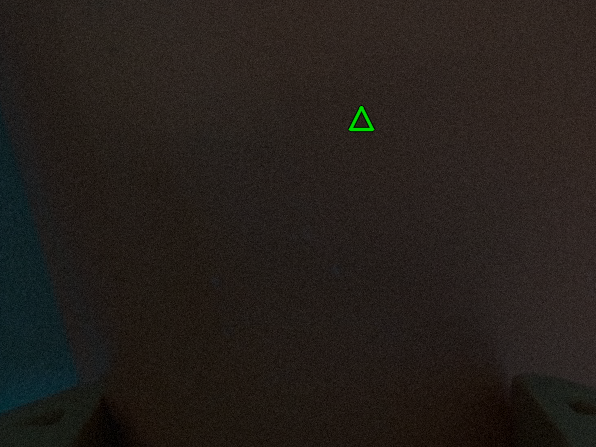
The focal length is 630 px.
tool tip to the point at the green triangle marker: 0.04 metres.
